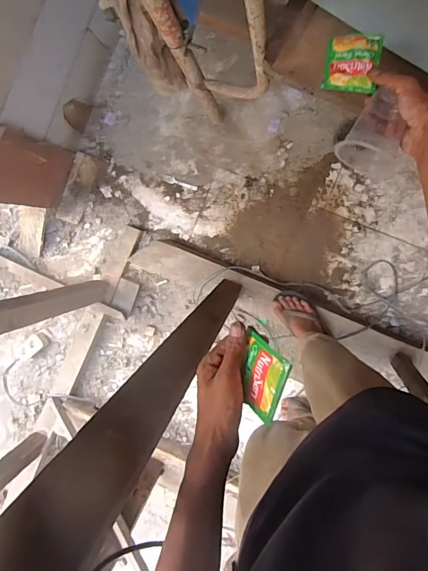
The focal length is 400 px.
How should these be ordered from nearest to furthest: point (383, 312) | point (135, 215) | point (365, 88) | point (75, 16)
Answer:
1. point (365, 88)
2. point (75, 16)
3. point (383, 312)
4. point (135, 215)

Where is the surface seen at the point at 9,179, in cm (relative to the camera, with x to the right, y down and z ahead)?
(-59.8, -31.5, 119.3)

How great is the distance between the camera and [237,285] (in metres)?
1.284

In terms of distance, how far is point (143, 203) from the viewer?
1.432 meters

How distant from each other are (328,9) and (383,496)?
687 millimetres

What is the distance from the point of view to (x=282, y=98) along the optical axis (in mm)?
1303

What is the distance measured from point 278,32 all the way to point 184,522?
0.719m

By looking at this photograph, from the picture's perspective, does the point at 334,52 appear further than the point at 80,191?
No

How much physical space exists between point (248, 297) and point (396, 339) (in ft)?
1.609

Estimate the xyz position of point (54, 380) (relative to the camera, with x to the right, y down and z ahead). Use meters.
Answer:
(-0.584, 0.345, 1.553)

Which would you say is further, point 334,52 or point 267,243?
point 267,243

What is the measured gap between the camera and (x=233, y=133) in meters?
1.343

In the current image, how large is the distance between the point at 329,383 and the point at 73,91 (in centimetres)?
116.5

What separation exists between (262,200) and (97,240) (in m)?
0.619

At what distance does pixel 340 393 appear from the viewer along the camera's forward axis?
0.648 meters

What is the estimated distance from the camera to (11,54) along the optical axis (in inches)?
38.74

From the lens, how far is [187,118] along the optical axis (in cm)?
137.4

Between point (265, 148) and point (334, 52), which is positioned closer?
point (334, 52)

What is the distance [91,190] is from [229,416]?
1.218 metres

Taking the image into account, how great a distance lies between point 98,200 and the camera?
1.456m

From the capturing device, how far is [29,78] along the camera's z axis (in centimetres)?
106.7

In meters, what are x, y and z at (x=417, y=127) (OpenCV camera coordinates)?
(0.252, -0.196, 0.458)

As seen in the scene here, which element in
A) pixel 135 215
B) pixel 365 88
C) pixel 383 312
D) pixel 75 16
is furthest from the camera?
pixel 135 215
